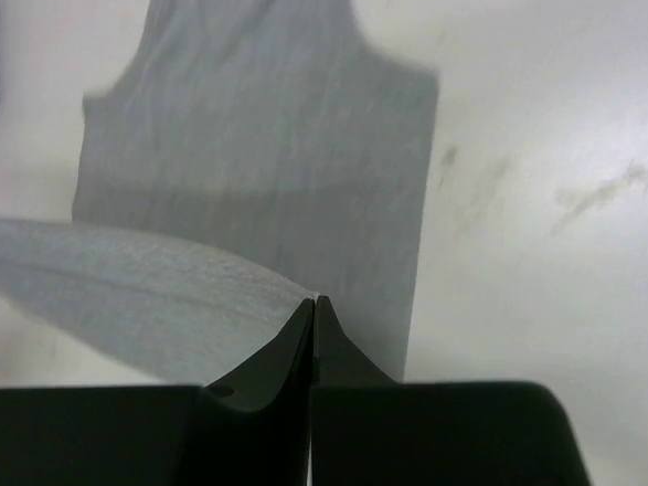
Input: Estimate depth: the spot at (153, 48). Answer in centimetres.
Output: approximately 41.4 cm
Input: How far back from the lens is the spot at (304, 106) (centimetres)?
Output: approximately 32.6 cm
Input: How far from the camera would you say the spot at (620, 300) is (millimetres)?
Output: approximately 223 mm
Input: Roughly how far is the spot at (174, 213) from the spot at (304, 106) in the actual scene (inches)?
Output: approximately 6.0 in
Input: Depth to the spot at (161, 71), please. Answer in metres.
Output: approximately 0.406 m
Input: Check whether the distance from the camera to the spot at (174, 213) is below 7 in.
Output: no
